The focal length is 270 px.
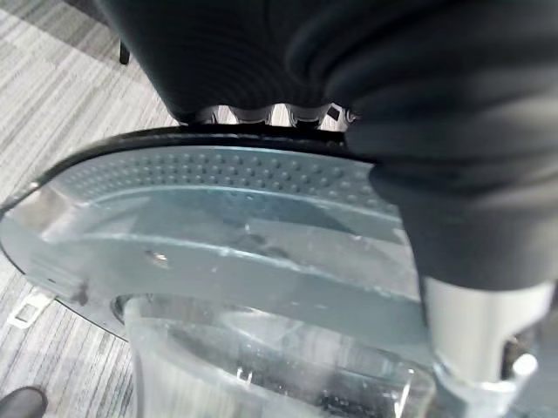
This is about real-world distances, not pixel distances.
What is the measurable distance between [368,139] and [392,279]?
0.159 ft

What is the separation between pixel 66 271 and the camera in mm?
182

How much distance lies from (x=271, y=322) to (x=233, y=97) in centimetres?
16.3

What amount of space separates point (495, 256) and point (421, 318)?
40 mm

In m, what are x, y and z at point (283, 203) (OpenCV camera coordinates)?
(0.000, -0.007, 0.088)

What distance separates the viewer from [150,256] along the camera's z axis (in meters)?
0.124

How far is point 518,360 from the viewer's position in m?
0.075

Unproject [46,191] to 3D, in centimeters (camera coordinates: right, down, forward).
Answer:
(-10.2, -1.5, 11.8)

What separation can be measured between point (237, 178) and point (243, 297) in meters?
0.061

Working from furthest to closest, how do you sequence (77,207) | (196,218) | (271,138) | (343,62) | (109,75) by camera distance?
(109,75) → (77,207) → (196,218) → (271,138) → (343,62)

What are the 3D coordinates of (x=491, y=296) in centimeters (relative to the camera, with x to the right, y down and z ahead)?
(5.1, 1.7, 6.6)

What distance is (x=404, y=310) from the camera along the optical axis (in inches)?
3.70

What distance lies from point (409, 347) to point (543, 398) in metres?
0.084

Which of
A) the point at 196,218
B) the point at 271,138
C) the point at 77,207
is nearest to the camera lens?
the point at 271,138

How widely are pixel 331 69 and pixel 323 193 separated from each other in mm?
33

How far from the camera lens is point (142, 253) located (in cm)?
12.5

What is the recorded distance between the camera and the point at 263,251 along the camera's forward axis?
0.325 feet

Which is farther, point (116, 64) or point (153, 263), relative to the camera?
point (116, 64)

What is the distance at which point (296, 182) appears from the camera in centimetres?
8.2

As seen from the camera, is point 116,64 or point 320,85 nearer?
point 320,85

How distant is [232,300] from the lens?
12.9cm

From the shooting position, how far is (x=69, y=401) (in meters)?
0.442

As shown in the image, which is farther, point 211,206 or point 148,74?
point 211,206
